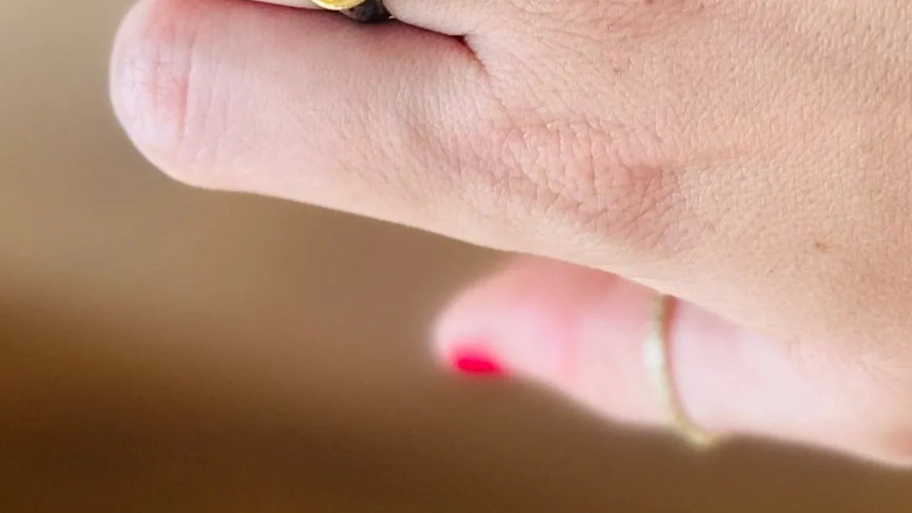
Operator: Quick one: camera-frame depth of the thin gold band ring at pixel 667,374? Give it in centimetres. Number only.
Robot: 27
